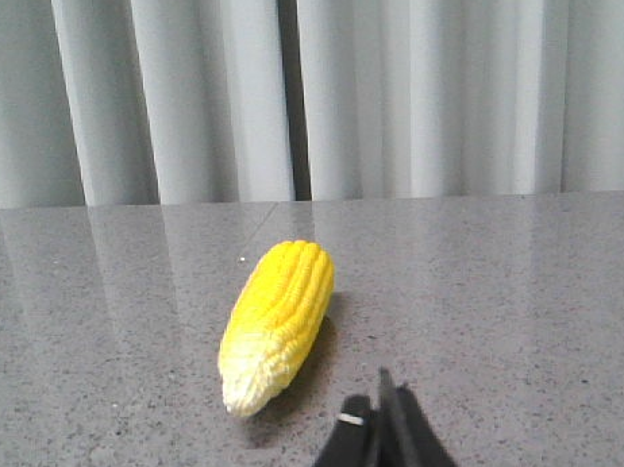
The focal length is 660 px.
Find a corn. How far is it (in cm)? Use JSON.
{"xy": [280, 309], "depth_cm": 34.4}
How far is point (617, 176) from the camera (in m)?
0.737
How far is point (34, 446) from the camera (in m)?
0.312
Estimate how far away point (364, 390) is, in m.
0.345
